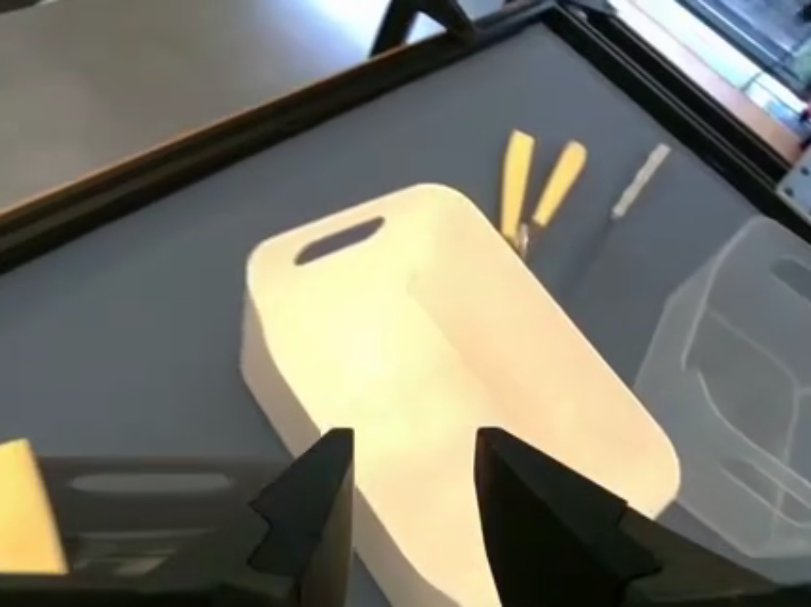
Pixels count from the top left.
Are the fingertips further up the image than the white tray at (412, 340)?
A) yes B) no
B)
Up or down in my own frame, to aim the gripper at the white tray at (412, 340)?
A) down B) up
A)
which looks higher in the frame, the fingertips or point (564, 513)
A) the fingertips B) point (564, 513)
A)
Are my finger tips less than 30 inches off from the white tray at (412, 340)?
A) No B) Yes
B)
